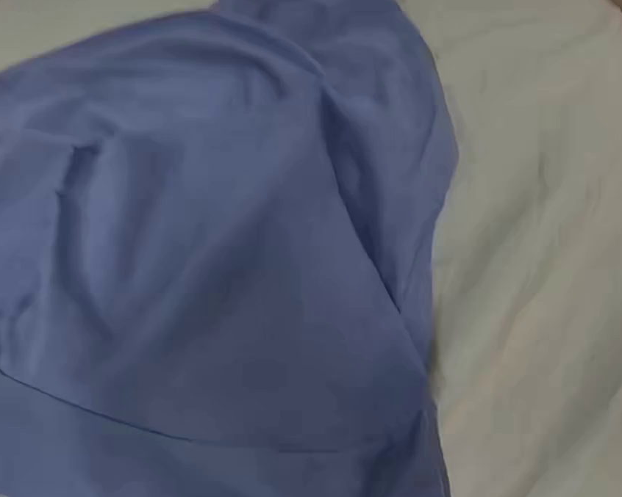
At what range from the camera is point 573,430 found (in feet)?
0.507

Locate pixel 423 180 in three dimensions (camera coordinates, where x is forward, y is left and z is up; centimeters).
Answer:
(23.2, -6.3, 4.0)

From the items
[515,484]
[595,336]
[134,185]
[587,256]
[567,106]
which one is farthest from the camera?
[567,106]

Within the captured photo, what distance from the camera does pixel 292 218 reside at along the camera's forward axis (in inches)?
8.74

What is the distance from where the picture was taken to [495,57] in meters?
0.312

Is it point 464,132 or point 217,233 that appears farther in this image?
point 464,132

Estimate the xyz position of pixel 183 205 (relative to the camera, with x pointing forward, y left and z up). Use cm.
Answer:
(23.0, 7.1, 2.6)

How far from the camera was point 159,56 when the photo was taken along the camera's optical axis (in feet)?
1.027

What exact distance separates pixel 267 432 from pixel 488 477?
0.324 feet

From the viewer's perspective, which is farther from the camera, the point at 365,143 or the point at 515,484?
the point at 365,143

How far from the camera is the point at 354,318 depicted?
0.189 m

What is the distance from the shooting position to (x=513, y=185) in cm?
23.3

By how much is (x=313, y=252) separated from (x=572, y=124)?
0.728 ft

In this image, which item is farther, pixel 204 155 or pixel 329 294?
pixel 204 155

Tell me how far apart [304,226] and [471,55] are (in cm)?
22.3

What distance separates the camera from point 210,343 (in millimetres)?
188

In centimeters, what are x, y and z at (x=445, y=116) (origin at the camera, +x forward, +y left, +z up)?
(26.4, -8.6, 9.1)

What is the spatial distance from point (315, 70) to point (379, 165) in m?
0.097

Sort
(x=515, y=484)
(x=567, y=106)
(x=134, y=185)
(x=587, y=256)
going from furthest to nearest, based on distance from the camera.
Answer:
(x=567, y=106)
(x=134, y=185)
(x=587, y=256)
(x=515, y=484)

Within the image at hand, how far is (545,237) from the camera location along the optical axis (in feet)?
0.694

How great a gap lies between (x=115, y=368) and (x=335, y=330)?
0.108 meters

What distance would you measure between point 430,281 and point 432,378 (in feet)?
0.162

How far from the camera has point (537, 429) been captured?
15.7 cm
